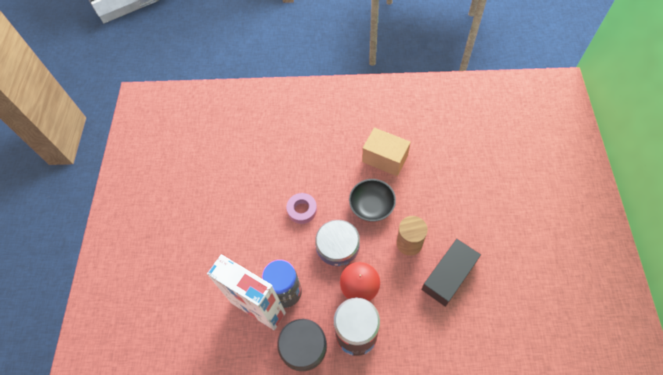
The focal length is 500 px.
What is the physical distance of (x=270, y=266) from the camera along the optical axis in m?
0.842

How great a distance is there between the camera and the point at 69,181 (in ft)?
6.327

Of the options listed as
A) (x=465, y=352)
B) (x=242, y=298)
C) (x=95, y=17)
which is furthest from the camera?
(x=95, y=17)

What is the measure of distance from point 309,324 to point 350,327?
0.349 feet

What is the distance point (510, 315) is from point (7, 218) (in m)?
1.828

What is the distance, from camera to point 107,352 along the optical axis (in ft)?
2.911

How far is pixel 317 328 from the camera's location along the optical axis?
858 millimetres

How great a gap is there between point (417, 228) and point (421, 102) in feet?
1.143

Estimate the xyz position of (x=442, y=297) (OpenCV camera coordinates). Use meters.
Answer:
(0.195, 0.194, 0.872)

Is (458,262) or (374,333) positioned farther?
(458,262)

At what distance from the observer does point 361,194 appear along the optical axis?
100.9cm

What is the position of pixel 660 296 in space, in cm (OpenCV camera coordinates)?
(57.8, 19.2, 87.0)

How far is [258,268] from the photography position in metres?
0.950

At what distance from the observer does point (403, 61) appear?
7.040ft

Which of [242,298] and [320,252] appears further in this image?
[320,252]

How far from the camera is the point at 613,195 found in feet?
3.252

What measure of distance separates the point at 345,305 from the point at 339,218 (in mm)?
232
